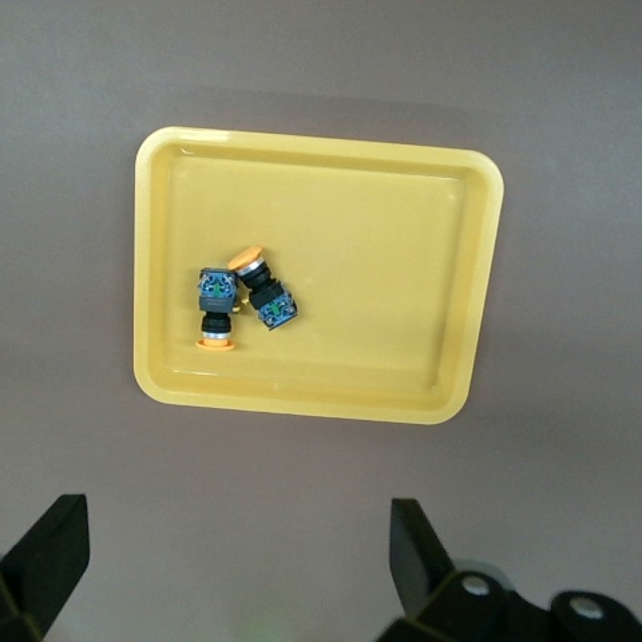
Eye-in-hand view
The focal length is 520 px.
Q: To point the jaws dead-on at the yellow tray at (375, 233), how much should they move horizontally and vertically in the gripper's own frame, in cm? Format: JSON Count right and up as positive.
A: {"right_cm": 10.8, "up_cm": 10.7}
